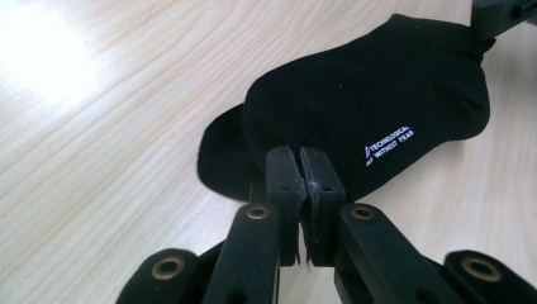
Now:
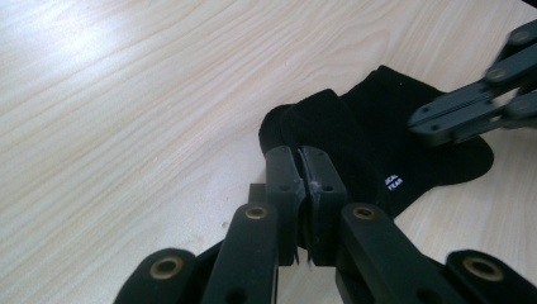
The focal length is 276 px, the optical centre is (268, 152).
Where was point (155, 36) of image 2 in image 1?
[154, 62]
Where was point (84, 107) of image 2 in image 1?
[98, 140]
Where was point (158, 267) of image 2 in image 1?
on the gripper
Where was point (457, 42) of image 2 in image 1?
hidden
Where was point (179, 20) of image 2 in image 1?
[174, 45]
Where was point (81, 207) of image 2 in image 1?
[113, 237]
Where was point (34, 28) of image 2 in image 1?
[37, 69]
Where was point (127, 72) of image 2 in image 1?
[133, 101]
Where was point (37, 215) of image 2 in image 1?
[72, 251]
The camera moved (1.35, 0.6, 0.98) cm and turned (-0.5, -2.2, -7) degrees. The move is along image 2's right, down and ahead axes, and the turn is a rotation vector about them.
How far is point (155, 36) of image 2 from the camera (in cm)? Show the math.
Same point in image 1: (154, 62)
Lens distortion: small
With the camera's turn undone = (154, 62) rotated by (0.5, 2.2, 7) degrees = (178, 48)
Parallax in x = 178 - 155 = 23 px
Pixels from centre = 178 - 268 = -90 px
Depth = (focal length · move right - pixels from centre · move ahead) / parallax = (276 · 1.35 - (-90) · 0.98) / 23 = (372.6 - (-88.2)) / 23 = 460.8 / 23 = 20.0 cm
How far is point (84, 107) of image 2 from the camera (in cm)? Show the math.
Same point in image 1: (98, 140)
Lens distortion: small
With the camera's turn undone = (98, 140) rotated by (0.5, 2.2, 7) degrees = (115, 118)
Parallax in x = 115 - 84 = 31 px
Pixels from centre = 115 - 268 = -153 px
Depth = (focal length · move right - pixels from centre · move ahead) / parallax = (276 · 1.35 - (-153) · 0.98) / 31 = (372.6 - (-149.94)) / 31 = 522.54 / 31 = 16.9 cm
